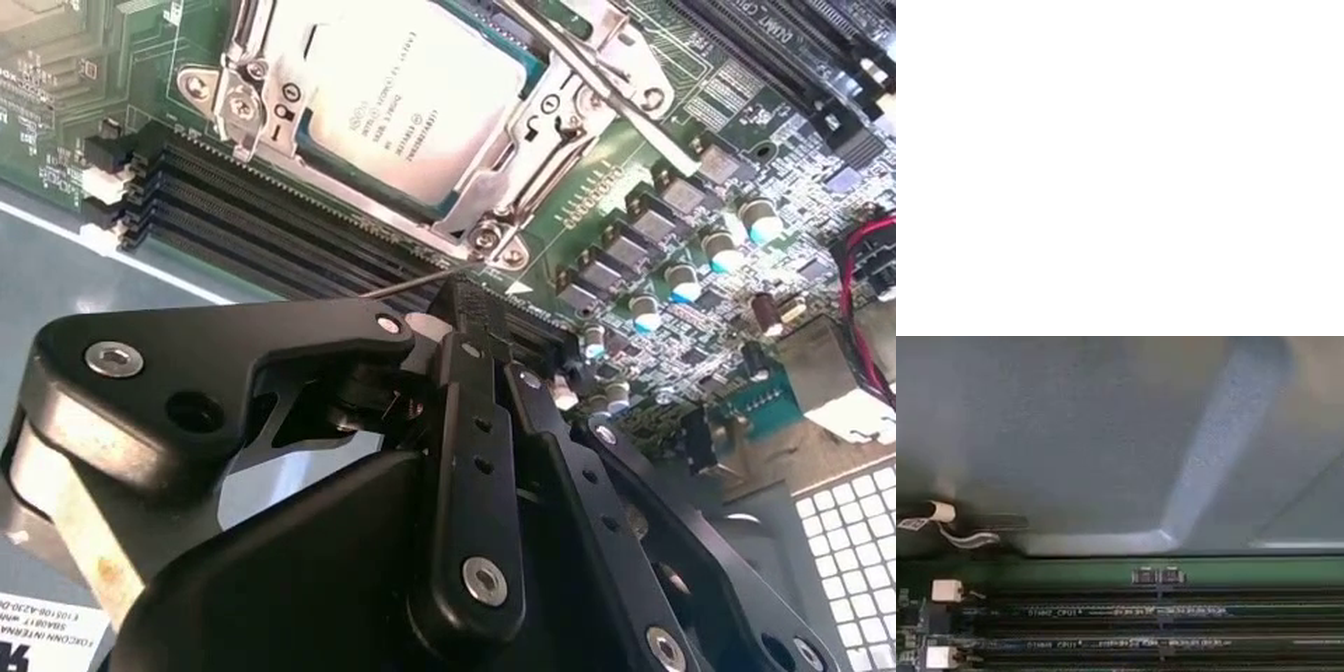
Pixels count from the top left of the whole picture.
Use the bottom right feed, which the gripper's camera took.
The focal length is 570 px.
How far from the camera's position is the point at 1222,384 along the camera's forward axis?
0.09 meters

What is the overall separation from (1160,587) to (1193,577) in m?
0.01

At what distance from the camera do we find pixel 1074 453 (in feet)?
0.40

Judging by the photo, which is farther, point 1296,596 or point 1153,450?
point 1296,596

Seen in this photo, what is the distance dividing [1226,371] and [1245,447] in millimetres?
26

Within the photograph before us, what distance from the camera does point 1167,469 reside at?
132mm

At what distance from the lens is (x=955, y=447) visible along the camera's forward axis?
11.6cm

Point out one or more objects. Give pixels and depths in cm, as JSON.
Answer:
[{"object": "grey case wall", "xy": [1040, 395], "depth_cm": 9.7}]

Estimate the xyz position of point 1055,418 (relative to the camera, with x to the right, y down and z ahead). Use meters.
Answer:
(-0.012, -0.016, 0.106)

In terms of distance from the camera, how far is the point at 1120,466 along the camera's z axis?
13.0 centimetres

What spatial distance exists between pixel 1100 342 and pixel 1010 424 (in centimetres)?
3.2

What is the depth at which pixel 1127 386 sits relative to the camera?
9.5 cm

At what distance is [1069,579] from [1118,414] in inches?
3.80

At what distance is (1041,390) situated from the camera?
95mm

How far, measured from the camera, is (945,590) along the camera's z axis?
0.17 metres

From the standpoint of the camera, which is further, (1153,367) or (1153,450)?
(1153,450)

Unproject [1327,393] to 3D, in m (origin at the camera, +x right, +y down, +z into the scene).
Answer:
(0.032, -0.017, 0.092)

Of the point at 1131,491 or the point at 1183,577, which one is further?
the point at 1183,577
